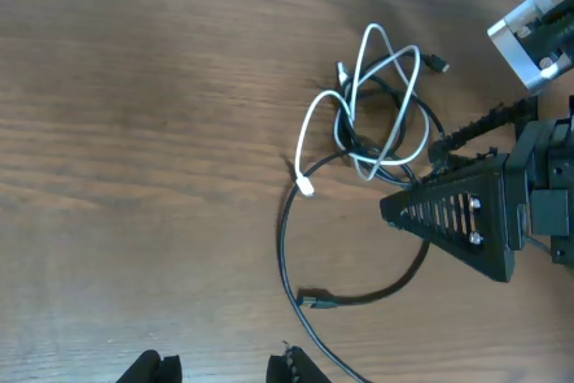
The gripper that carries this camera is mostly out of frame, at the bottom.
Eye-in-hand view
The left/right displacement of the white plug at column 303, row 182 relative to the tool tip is 3 inches right.
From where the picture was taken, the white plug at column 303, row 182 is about 15 inches away.
